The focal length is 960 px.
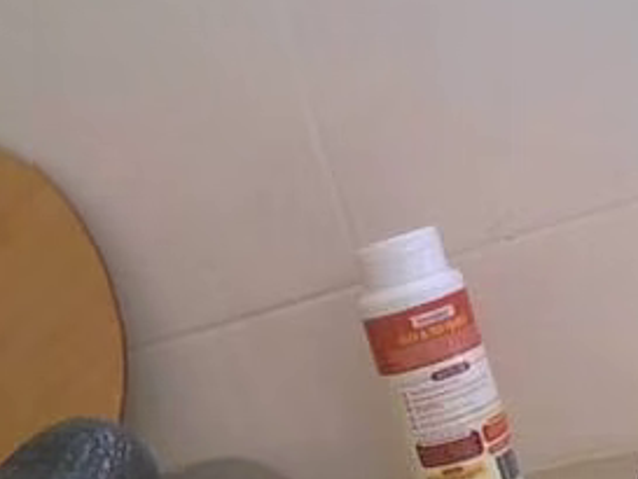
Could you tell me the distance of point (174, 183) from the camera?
534 mm

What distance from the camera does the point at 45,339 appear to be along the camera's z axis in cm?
53.8

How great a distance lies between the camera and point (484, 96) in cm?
46.7

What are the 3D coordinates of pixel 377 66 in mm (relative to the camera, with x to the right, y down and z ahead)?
(29, -85, 486)

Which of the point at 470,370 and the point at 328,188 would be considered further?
the point at 328,188

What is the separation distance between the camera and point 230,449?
0.53 metres

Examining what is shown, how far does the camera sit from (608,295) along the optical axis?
451 mm

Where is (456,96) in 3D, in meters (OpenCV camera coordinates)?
(0.067, -0.068, 0.472)

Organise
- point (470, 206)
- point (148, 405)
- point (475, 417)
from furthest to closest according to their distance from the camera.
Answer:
point (148, 405), point (470, 206), point (475, 417)

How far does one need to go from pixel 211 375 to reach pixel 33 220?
0.14m

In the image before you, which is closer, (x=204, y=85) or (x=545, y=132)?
(x=545, y=132)

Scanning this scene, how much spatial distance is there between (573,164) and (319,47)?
14.2 cm

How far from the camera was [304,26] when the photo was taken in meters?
0.50

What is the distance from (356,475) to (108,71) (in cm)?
26.1

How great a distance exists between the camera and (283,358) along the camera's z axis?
1.692ft

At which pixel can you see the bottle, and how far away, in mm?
[435, 379], 409 mm

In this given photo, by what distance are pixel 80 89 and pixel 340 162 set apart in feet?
0.53

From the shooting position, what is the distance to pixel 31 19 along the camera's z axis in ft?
1.84
